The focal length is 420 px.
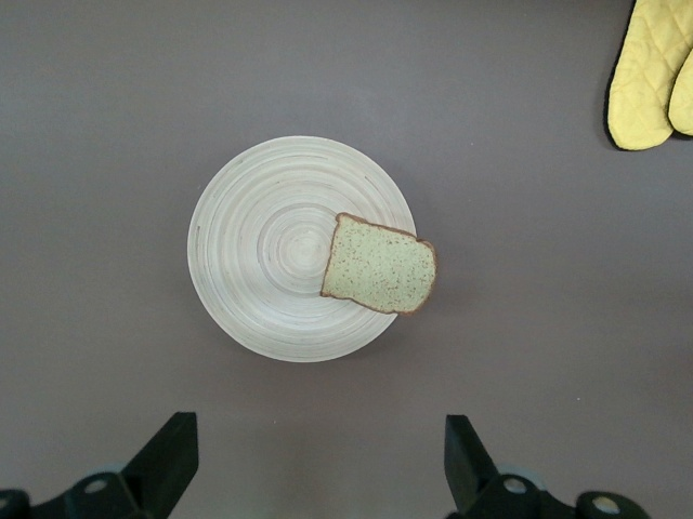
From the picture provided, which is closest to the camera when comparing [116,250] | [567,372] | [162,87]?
[162,87]

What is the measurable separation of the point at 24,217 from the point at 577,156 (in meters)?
0.758

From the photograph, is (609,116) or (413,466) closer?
(609,116)

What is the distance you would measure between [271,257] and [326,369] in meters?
0.184

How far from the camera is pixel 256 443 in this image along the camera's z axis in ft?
2.084

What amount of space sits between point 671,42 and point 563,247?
0.280 meters

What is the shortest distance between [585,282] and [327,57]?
47.1 cm

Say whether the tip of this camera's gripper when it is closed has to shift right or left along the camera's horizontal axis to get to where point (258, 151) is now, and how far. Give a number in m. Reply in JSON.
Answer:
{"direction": "left", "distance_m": 0.104}

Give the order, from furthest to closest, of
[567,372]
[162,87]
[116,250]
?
[567,372] → [116,250] → [162,87]

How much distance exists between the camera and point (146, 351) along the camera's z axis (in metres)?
0.607

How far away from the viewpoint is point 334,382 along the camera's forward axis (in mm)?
621

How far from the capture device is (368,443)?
25.09 inches

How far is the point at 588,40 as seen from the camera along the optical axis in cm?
53.6

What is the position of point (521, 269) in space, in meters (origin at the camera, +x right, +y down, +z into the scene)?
(0.242, 0.008, 0.591)

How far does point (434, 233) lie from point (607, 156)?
0.254m

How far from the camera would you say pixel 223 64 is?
53.8 centimetres

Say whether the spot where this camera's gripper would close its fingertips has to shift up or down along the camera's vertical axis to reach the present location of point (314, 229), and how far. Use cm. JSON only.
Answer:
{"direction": "up", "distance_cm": 10.9}

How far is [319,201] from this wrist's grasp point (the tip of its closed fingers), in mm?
423

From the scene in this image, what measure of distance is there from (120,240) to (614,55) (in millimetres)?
704

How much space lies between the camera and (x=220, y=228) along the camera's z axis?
1.814 ft

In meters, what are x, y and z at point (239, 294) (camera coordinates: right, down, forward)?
(-0.150, 0.042, 0.573)

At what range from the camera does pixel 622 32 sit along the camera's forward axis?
53.5cm

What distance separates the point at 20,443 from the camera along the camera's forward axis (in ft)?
2.060

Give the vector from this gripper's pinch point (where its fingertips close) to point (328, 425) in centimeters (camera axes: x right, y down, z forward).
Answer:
(-2.2, 18.1, 46.7)

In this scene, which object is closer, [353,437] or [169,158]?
[169,158]

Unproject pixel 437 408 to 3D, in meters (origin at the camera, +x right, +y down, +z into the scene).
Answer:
(0.132, 0.216, 0.628)
